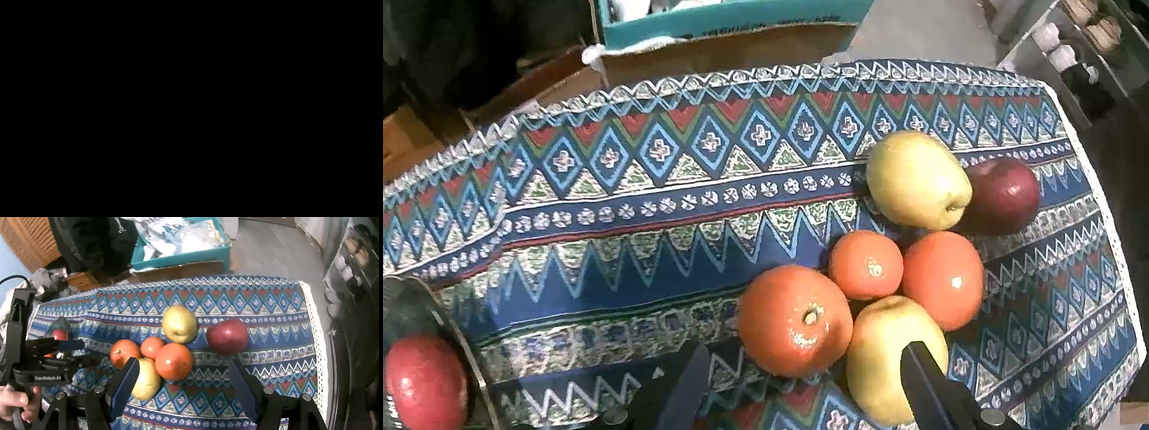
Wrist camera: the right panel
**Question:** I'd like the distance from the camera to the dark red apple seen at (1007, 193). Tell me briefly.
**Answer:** Roughly 0.233 m.

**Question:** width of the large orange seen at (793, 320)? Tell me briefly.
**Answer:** Around 0.061 m, I'd say.

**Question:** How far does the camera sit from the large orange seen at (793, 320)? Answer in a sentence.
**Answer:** It's about 0.174 m away.

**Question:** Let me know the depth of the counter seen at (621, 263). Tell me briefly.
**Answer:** Depth: 0.198 m.

